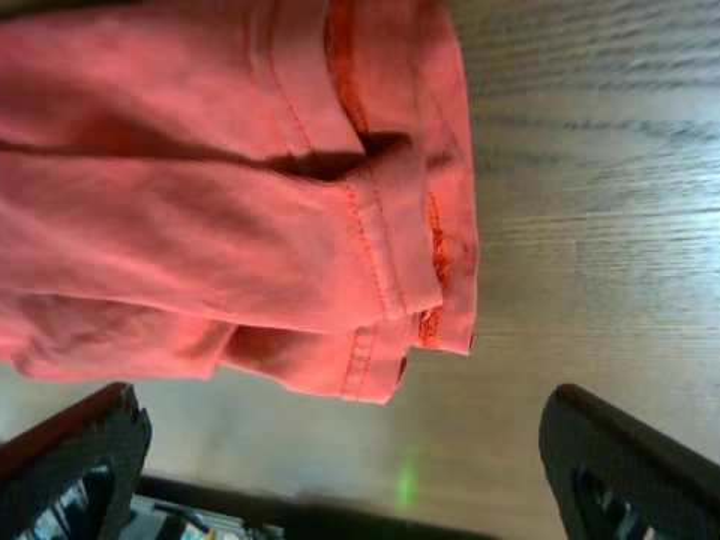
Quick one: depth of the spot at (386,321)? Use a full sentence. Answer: The distance between the camera and the spot at (386,321) comes out to 17.1 centimeters.
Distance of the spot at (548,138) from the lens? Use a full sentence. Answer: The depth of the spot at (548,138) is 13.1 centimeters.
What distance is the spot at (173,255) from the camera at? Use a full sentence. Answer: The scene depth at the spot at (173,255) is 15.9 centimeters.
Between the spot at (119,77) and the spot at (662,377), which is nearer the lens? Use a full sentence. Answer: Of the spot at (662,377) and the spot at (119,77), the lower depth value goes to the spot at (119,77).
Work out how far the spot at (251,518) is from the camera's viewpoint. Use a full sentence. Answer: From where the picture was taken, the spot at (251,518) is about 50.0 centimeters away.
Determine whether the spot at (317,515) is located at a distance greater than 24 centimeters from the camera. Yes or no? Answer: Yes
